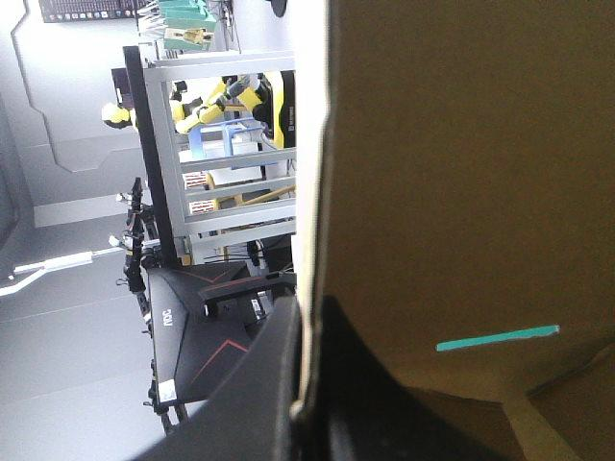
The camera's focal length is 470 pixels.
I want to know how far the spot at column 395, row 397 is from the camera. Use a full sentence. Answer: The spot at column 395, row 397 sits 74 mm from the camera.
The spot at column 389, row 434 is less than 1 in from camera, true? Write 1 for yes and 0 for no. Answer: 0
